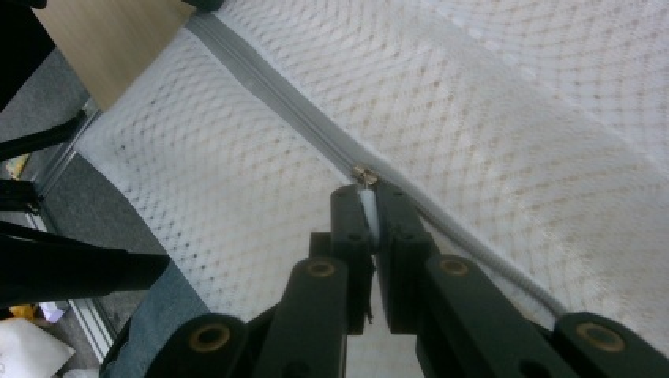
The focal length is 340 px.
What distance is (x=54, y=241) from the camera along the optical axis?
338 millimetres

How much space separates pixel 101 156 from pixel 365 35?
0.494 ft

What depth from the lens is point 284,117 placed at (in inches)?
6.25

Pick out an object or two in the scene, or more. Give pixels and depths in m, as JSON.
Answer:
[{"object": "metal slider", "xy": [363, 175], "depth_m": 0.130}, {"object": "zipper", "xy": [276, 103], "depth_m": 0.161}]

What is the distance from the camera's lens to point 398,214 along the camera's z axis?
85mm

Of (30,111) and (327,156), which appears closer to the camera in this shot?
(327,156)

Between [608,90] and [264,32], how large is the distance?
14.6 cm

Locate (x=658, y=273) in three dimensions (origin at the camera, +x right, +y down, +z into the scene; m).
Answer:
(0.106, 0.028, 0.111)

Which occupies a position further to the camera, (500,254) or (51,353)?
(51,353)

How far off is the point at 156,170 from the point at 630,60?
20.8 cm

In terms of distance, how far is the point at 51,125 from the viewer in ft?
4.09

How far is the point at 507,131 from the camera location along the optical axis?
0.13 m

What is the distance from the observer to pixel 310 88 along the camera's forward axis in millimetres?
157

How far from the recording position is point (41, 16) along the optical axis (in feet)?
0.76

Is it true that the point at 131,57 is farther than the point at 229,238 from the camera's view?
Yes

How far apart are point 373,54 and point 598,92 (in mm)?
87

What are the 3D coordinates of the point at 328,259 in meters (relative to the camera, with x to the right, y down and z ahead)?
(-0.001, 0.015, 0.073)

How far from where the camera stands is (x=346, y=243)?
0.246 feet
